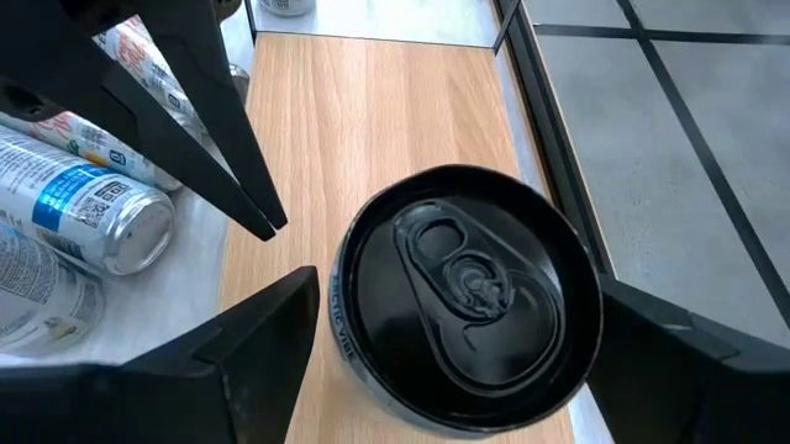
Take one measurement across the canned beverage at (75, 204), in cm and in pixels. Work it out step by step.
Actual size ≈ 5.3 cm
Edges: (58, 249), (92, 165)
Apparent size = √((92 − 58)² + (249 − 165)²) = 91 px
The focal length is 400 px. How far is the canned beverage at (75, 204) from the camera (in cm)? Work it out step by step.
Distance = focal length × actual size / apparent size = 400 × 5.3 / 91 = 23.3 cm
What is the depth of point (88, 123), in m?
0.253
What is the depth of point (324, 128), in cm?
28.4
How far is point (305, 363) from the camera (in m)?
0.097
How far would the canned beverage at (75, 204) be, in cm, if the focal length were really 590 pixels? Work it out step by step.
Distance = focal length × actual size / apparent size = 590 × 5.3 / 91 = 34.4 cm
